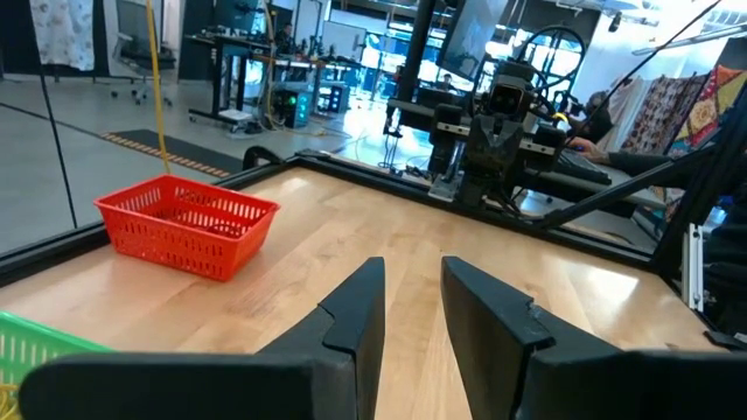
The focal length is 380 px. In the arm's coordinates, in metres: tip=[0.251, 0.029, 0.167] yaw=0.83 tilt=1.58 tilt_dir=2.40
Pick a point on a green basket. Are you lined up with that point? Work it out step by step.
Green basket: pixel (32, 343)
Going straight down, the gripper lands: below the image
Offset right in the image ≈ -0.178 m
Offset up in the image ≈ 0.076 m
Image right, in the arm's axes = (cos(yaw), sin(yaw)) = (cos(0.83), sin(0.83)) = (0.675, 0.738)
Image up, in the arm's axes = (-sin(yaw), cos(yaw)) = (-0.738, 0.675)
Move = offset right * image right + offset up * image up = -0.178 * (0.675, 0.738) + 0.076 * (-0.738, 0.675) = (-0.176, -0.080) m
Goal = tip + move = (0.251, 0.029) + (-0.176, -0.080) = (0.075, -0.051) m
Distance to move = sqrt((-0.176)^2 + (-0.080)^2) = 0.193 m
Lined up (within 0.02 m)? 0.193 >= 0.02, so no
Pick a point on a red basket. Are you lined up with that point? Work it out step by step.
Red basket: pixel (218, 216)
Going straight down, the gripper lands: below the image
Offset right in the image ≈ -0.173 m
Offset up in the image ≈ 0.331 m
Image right, in the arm's axes = (cos(yaw), sin(yaw)) = (cos(0.83), sin(0.83)) = (0.675, 0.738)
Image up, in the arm's axes = (-sin(yaw), cos(yaw)) = (-0.738, 0.675)
Move = offset right * image right + offset up * image up = -0.173 * (0.675, 0.738) + 0.331 * (-0.738, 0.675) = (-0.361, 0.096) m
Goal = tip + move = (0.251, 0.029) + (-0.361, 0.096) = (-0.110, 0.125) m
Distance to move = sqrt((-0.361)^2 + 0.096^2) = 0.374 m
Lined up (within 0.02 m)? 0.374 >= 0.02, so no
